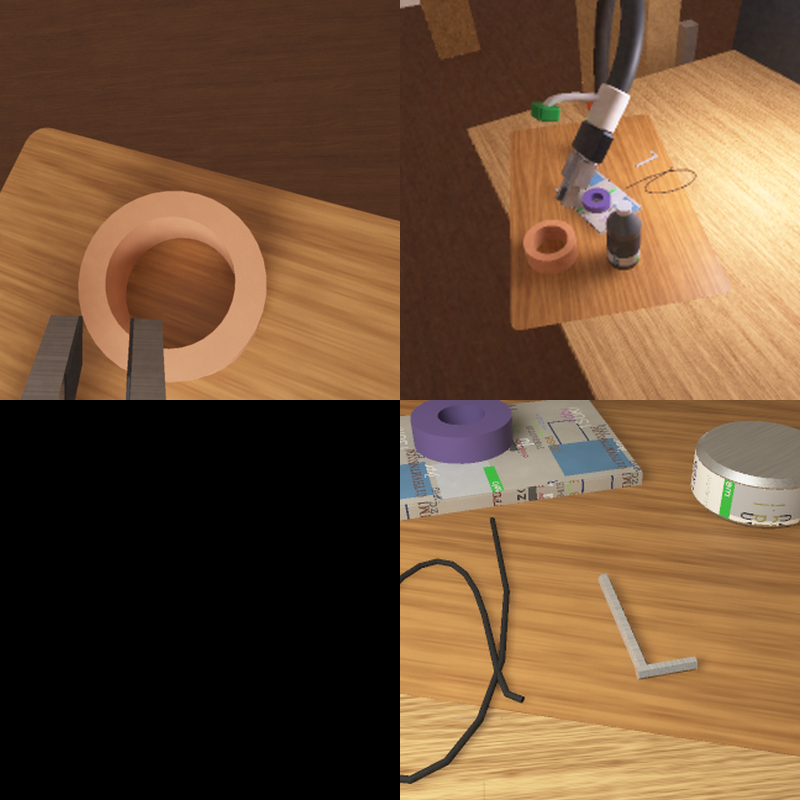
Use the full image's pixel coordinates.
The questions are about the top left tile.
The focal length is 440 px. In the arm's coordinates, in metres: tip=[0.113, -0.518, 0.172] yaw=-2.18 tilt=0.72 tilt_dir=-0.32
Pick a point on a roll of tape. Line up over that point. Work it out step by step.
Roll of tape: pixel (147, 231)
Spot straight below the gripper: (156, 349)
Error right in the picture ≈ -0.012 m
Error up in the picture ≈ 0.072 m
Picture right, in the arm's axes = (cos(yaw), sin(yaw)) = (cos(-2.18), sin(-2.18)) = (-0.572, -0.820)
Picture up, in the arm's axes = (-sin(yaw), cos(yaw)) = (0.820, -0.572)
Move = error right · picture right + error up · picture up = -0.012 · (-0.572, -0.820) + 0.072 · (0.820, -0.572) = (0.066, -0.031) m
Goal = tip + move = (0.113, -0.518) + (0.066, -0.031) = (0.179, -0.549) m
Length of the move = √(0.066² + (-0.031)²) = 0.073 m
Lined up to begin with (within 0.02 m)? 0.073 ≥ 0.02, so no
